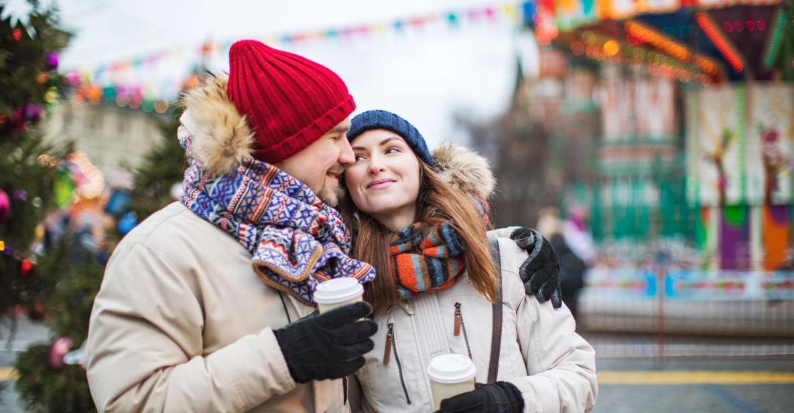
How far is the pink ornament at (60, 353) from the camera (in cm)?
392.4
